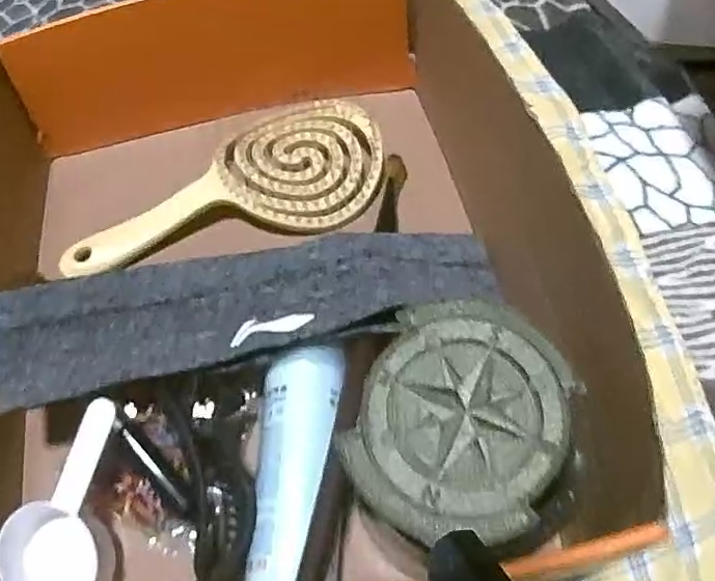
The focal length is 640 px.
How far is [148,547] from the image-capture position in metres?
0.238

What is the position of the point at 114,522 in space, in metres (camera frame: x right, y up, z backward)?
(-0.099, -0.097, -0.241)

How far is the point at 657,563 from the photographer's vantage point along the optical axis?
0.769 feet

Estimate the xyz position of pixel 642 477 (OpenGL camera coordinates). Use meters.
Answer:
(0.092, -0.054, -0.181)

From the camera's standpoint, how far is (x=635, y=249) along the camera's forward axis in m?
0.320

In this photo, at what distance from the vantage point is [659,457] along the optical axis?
0.172m

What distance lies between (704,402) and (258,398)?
0.694ft

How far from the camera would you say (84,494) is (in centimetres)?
21.7

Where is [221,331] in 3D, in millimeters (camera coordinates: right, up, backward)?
(-53, -16, -247)

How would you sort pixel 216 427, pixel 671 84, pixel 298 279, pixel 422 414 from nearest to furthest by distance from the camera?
pixel 422 414 → pixel 216 427 → pixel 298 279 → pixel 671 84

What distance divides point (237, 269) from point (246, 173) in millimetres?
80

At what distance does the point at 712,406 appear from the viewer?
10.88 inches

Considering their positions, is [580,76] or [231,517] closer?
[231,517]

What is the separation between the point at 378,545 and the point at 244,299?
0.113 metres

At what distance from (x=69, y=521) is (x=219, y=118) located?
25.1cm

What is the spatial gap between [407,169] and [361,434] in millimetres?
186

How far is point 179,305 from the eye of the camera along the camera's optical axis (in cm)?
25.1

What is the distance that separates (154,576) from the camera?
0.232m

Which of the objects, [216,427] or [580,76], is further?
[580,76]

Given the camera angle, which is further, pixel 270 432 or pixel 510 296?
pixel 510 296

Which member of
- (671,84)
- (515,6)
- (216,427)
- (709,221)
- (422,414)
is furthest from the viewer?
(515,6)

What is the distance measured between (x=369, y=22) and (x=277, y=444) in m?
0.239

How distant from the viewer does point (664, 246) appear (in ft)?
1.071
